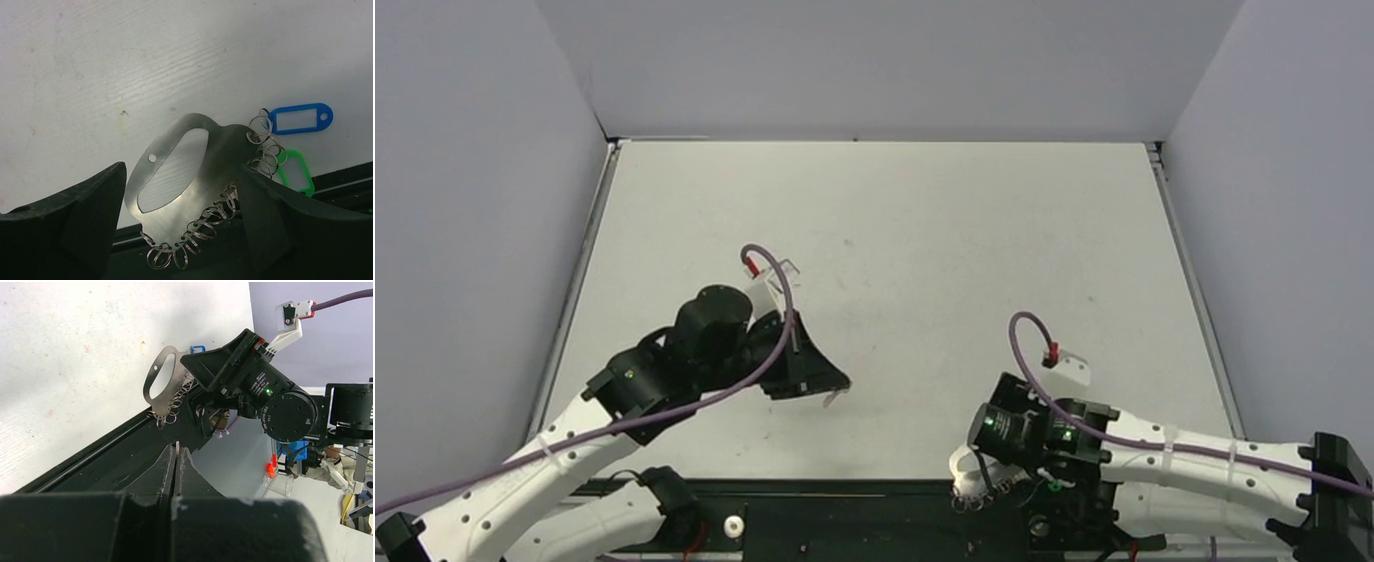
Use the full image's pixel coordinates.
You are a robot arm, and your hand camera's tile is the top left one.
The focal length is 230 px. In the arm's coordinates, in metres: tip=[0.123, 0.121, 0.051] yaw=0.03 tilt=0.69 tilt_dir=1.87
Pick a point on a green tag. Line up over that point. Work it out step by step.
Green tag: at (294, 172)
Going straight down, the gripper lands at: (195, 147)
Offset right in the picture ≈ 0.085 m
Offset up in the picture ≈ -0.018 m
Picture right, in the arm's axes = (cos(yaw), sin(yaw)) = (cos(0.03), sin(0.03)) = (1.000, 0.030)
Picture up, in the arm's axes = (-sin(yaw), cos(yaw)) = (-0.030, 1.000)
Move = offset right · picture right + offset up · picture up = 0.085 · (1.000, 0.030) + (-0.018) · (-0.030, 1.000) = (0.086, -0.015) m
Goal = tip + move = (0.123, 0.121) + (0.086, -0.015) = (0.209, 0.106) m
Length of the move = √(0.086² + (-0.015)²) = 0.087 m
Already lined up (within 0.02 m)? 0.087 ≥ 0.02, so no
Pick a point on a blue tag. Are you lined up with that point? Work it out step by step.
Blue tag: at (300, 118)
Going straight down, the gripper lands at: (195, 147)
Offset right in the picture ≈ 0.084 m
Offset up in the picture ≈ 0.027 m
Picture right, in the arm's axes = (cos(yaw), sin(yaw)) = (cos(0.03), sin(0.03)) = (1.000, 0.030)
Picture up, in the arm's axes = (-sin(yaw), cos(yaw)) = (-0.030, 1.000)
Move = offset right · picture right + offset up · picture up = 0.084 · (1.000, 0.030) + 0.027 · (-0.030, 1.000) = (0.083, 0.030) m
Goal = tip + move = (0.123, 0.121) + (0.083, 0.030) = (0.206, 0.151) m
Length of the move = √(0.083² + 0.030²) = 0.088 m
Lined up (within 0.02 m)? 0.088 ≥ 0.02, so no
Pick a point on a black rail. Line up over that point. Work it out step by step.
Black rail: at (344, 183)
Going straight down, the gripper lands at: (195, 147)
Offset right in the picture ≈ 0.122 m
Offset up in the picture ≈ -0.024 m
Picture right, in the arm's axes = (cos(yaw), sin(yaw)) = (cos(0.03), sin(0.03)) = (1.000, 0.030)
Picture up, in the arm's axes = (-sin(yaw), cos(yaw)) = (-0.030, 1.000)
Move = offset right · picture right + offset up · picture up = 0.122 · (1.000, 0.030) + (-0.024) · (-0.030, 1.000) = (0.123, -0.020) m
Goal = tip + move = (0.123, 0.121) + (0.123, -0.020) = (0.246, 0.101) m
Length of the move = √(0.123² + (-0.020)²) = 0.125 m
Already lined up (within 0.02 m)? 0.125 ≥ 0.02, so no
